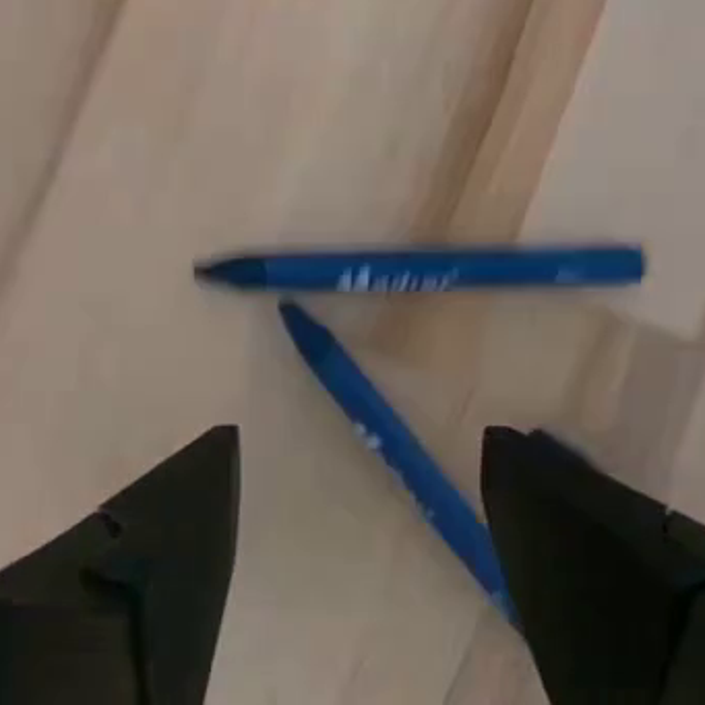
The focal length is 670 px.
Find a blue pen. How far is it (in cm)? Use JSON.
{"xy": [418, 269], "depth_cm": 13.3}
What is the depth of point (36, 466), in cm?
13.7
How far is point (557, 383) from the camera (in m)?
0.136
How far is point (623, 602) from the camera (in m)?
0.069
